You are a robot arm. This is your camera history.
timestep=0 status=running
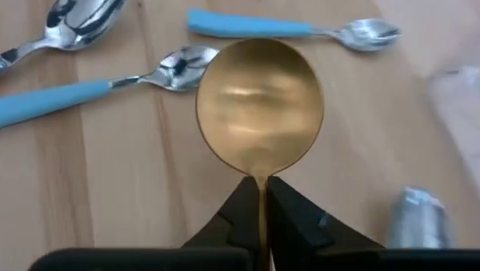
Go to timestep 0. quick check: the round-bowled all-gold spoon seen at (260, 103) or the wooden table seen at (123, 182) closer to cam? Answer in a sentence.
Between the round-bowled all-gold spoon seen at (260, 103) and the wooden table seen at (123, 182), the one more in the foreground is the round-bowled all-gold spoon.

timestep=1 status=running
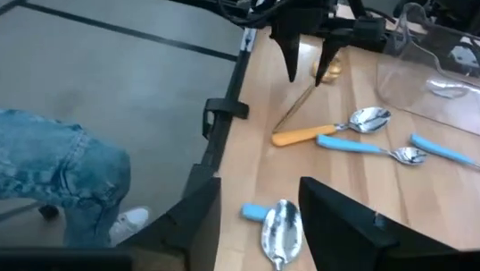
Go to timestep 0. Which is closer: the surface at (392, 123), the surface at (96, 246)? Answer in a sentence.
Of the surface at (96, 246) and the surface at (392, 123), the one nearer the lens is the surface at (96, 246).

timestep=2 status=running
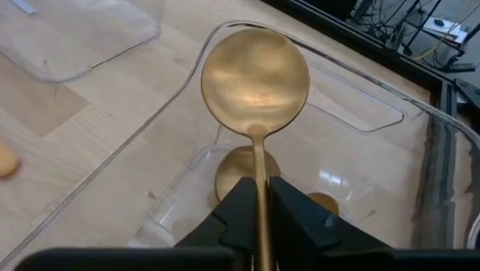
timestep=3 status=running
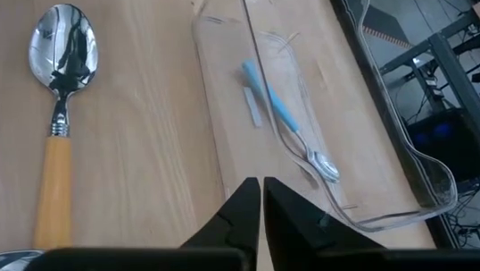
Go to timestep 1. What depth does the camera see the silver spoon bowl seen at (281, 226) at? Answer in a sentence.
The silver spoon bowl seen at (281, 226) is at a depth of 28.9cm.

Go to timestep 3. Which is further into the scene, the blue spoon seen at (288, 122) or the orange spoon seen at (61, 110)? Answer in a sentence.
Between the blue spoon seen at (288, 122) and the orange spoon seen at (61, 110), the greater distance from the camera belongs to the blue spoon.

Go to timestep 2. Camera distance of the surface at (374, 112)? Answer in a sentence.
The surface at (374, 112) is at a depth of 33.6cm.

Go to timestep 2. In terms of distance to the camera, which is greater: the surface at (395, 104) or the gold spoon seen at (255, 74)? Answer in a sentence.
Given the surface at (395, 104) and the gold spoon seen at (255, 74), the farther one from the lens is the surface at (395, 104).

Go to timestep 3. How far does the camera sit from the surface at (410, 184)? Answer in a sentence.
Seen from the camera, the surface at (410, 184) lies at a depth of 42.2cm.

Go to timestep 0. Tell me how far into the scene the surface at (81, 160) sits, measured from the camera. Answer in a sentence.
The estimated depth of the surface at (81, 160) from the camera is 15.5cm.

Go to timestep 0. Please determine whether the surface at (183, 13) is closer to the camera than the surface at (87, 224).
nope

